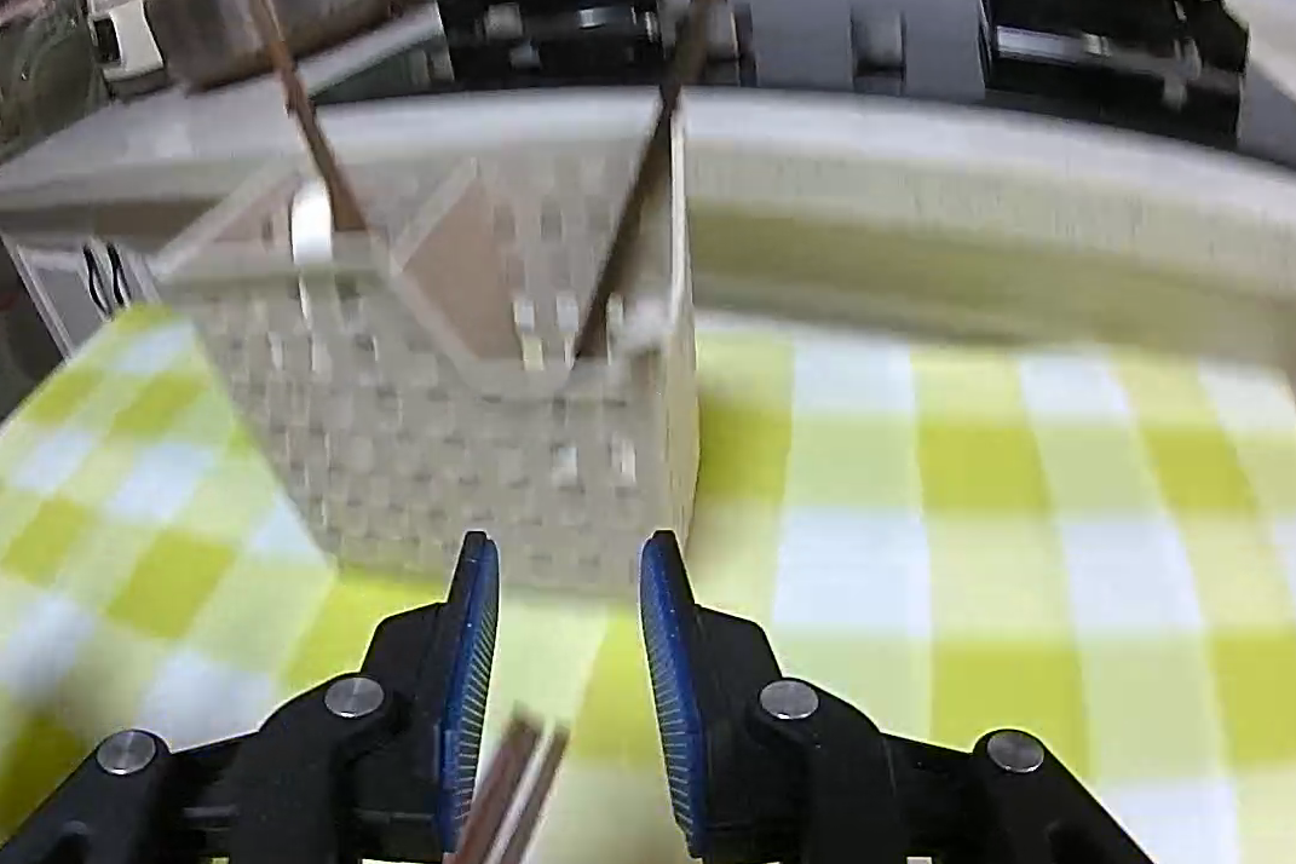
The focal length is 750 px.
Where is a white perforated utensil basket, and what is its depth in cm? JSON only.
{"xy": [408, 387], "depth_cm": 20.8}
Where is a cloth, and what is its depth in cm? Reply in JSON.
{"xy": [1113, 557], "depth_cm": 22.3}
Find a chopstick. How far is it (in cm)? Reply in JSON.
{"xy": [663, 136], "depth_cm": 21.4}
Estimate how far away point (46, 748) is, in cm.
22.6
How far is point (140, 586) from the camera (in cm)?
29.8
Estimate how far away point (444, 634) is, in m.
0.094
